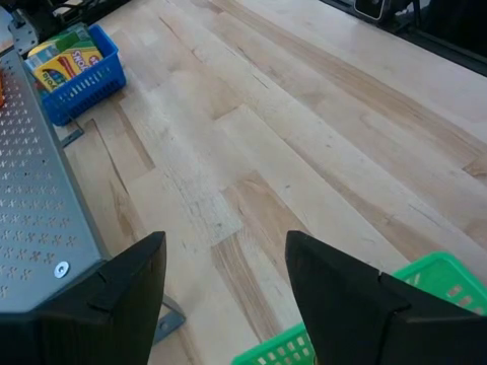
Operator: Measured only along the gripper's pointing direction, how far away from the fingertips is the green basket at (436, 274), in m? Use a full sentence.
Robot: Measured along the approach axis, the fingertips are short of the green basket at (436, 274) by 0.075 metres.
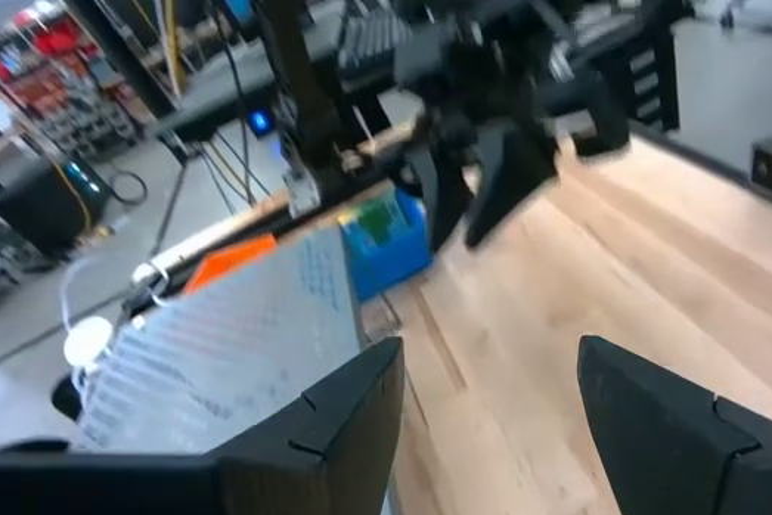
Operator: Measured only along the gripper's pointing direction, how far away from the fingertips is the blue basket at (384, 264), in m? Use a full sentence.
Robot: Measured along the approach axis, the fingertips are short of the blue basket at (384, 264) by 0.394 metres.
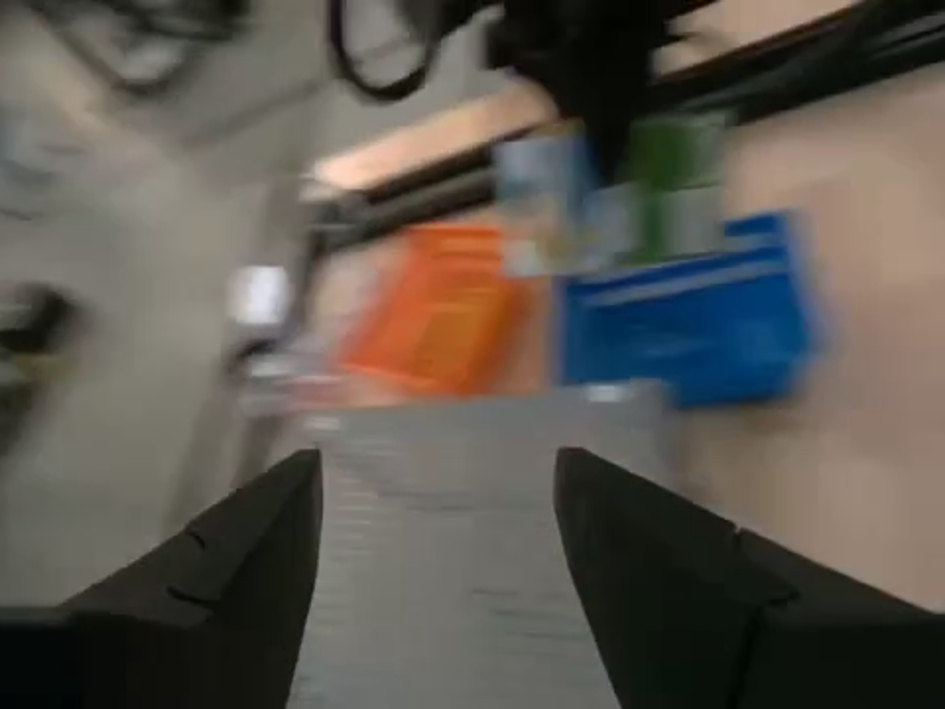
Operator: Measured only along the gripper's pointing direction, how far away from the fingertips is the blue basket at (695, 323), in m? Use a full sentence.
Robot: Measured along the approach axis, the fingertips are short of the blue basket at (695, 323) by 0.331 metres.
